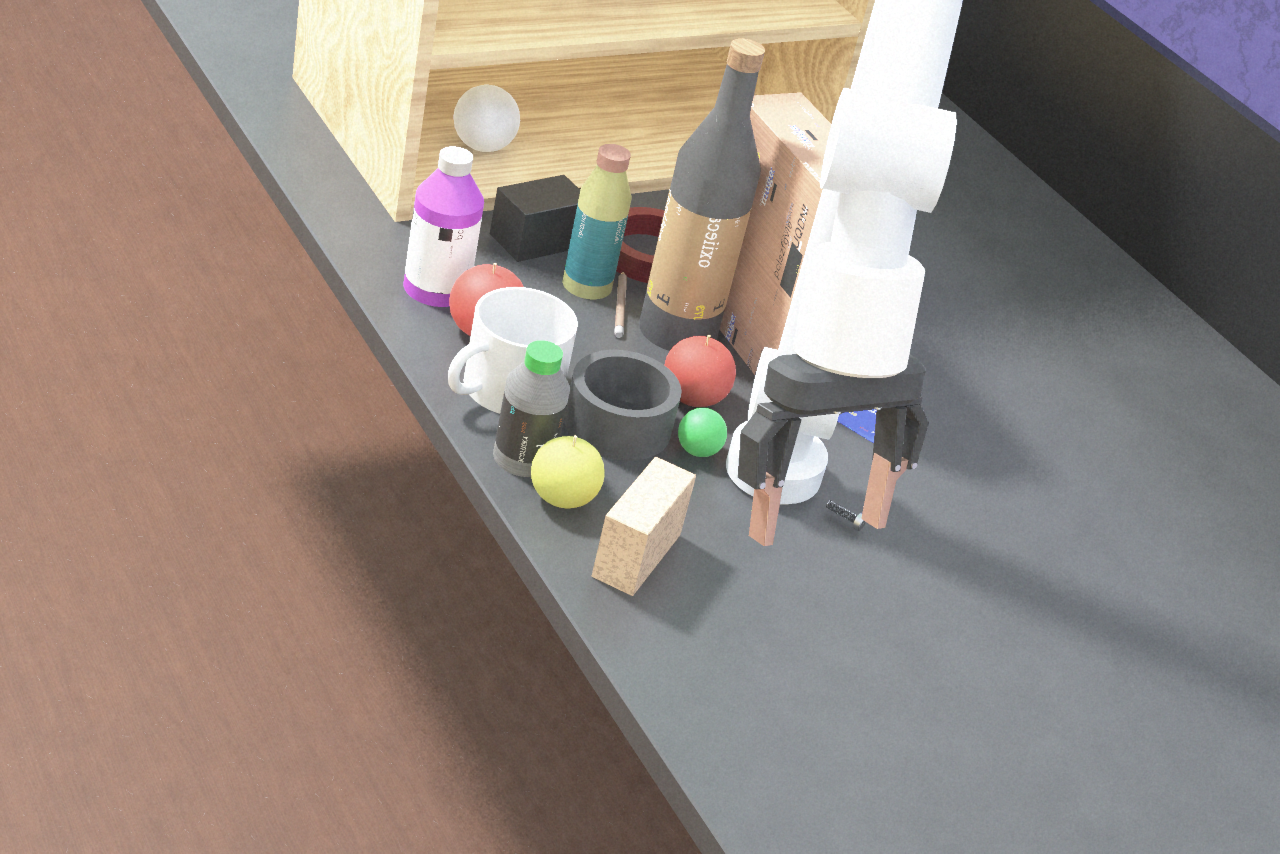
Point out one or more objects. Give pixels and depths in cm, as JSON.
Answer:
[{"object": "bottle", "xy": [599, 225], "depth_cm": 179.4}]

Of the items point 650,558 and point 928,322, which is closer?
point 650,558

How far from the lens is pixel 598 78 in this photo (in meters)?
2.170

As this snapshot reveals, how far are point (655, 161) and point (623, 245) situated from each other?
0.194 meters

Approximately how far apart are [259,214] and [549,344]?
5.660 feet

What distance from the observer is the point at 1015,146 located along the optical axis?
2.243 m

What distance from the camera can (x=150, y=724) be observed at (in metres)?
2.290

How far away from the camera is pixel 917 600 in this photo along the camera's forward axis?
1.588 meters

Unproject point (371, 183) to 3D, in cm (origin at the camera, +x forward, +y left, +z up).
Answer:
(192.4, 26.9, 24.4)

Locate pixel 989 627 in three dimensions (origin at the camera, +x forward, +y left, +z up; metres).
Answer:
(1.578, -0.287, -0.165)

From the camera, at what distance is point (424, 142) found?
198.7 centimetres

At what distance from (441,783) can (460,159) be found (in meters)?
0.889

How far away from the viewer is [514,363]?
1645 mm

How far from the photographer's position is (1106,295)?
2.035 metres

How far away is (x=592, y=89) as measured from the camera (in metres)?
2.147

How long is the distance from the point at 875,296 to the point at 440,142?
2.937ft

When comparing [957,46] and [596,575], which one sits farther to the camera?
[957,46]
